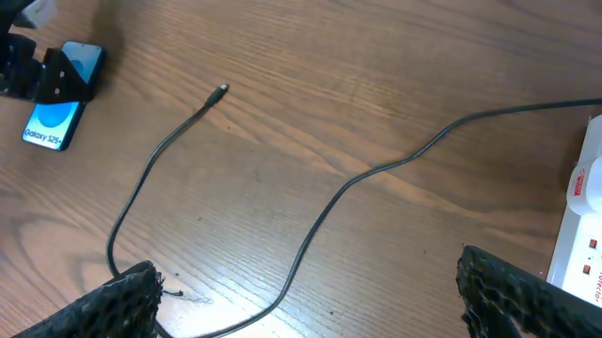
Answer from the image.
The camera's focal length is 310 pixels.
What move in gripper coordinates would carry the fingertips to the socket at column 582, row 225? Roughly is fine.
0.24 meters to the right, 0.08 meters down, 0.14 meters forward
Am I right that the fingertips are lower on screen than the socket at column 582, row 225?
Yes
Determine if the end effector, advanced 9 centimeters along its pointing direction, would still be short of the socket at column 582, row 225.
Yes
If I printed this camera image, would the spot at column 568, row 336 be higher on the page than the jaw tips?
No
